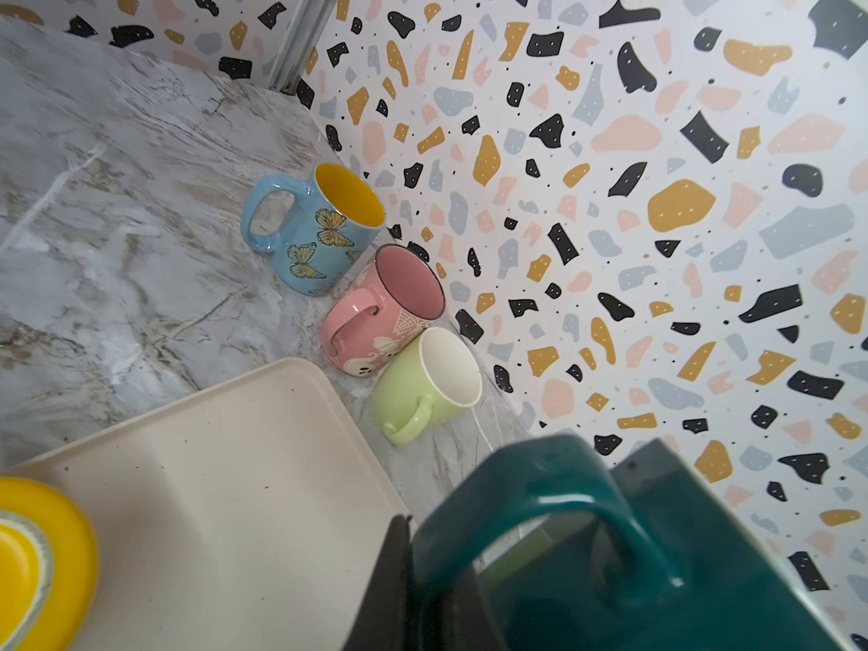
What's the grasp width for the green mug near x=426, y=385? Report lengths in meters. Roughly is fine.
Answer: 0.08m.
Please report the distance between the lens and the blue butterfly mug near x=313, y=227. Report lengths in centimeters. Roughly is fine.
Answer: 36cm.
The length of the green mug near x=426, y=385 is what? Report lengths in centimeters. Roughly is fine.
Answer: 12cm.
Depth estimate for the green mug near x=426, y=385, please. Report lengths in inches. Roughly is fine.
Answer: 13in.
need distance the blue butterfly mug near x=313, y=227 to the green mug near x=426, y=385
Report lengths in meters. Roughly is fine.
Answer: 0.18m.
